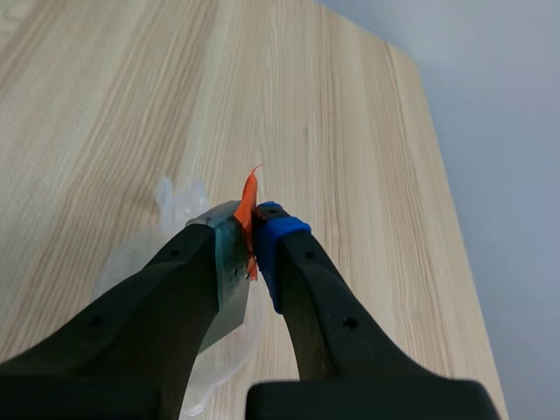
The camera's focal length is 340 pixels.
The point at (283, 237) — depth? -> 10.0 centimeters
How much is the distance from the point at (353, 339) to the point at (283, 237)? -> 4.3 centimeters
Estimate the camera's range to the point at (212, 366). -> 25.9 centimeters
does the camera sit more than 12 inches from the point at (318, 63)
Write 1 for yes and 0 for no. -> 1
